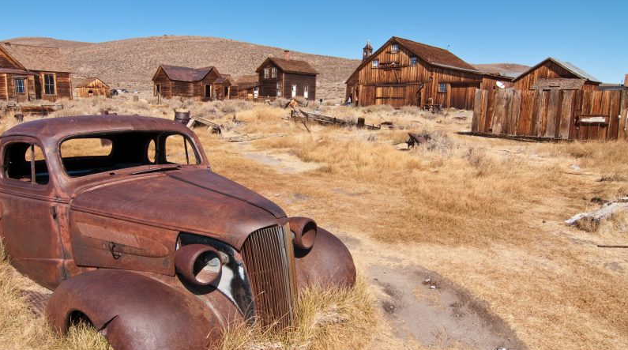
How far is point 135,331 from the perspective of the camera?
251 centimetres

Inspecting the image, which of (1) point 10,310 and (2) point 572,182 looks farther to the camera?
(2) point 572,182

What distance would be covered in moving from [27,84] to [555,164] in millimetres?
34750

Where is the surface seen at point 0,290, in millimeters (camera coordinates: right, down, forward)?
(-2868, 1054, 3778)

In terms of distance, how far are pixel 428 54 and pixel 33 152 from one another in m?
38.0

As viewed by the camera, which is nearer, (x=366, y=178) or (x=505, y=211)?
(x=505, y=211)

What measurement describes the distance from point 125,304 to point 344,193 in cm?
703

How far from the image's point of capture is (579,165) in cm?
1214

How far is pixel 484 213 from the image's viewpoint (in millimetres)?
7867

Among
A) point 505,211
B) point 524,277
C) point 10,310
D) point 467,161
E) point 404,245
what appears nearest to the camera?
point 10,310

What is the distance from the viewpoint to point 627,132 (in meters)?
14.5

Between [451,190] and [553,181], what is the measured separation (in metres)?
2.90

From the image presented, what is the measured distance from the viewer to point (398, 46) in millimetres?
38443

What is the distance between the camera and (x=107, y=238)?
316 centimetres

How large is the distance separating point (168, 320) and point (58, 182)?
5.40 ft

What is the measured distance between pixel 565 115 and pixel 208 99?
37.8 meters

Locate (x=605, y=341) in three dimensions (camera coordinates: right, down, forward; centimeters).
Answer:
(250, 144, 384)

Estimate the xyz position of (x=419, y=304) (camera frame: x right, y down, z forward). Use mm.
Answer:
(1077, 1328, 4468)

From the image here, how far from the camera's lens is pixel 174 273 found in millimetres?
2955

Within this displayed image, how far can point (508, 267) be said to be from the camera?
5.53 meters

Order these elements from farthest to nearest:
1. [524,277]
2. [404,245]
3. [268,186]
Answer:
1. [268,186]
2. [404,245]
3. [524,277]

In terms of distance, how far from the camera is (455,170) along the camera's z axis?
11327 mm

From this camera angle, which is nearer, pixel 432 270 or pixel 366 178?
pixel 432 270
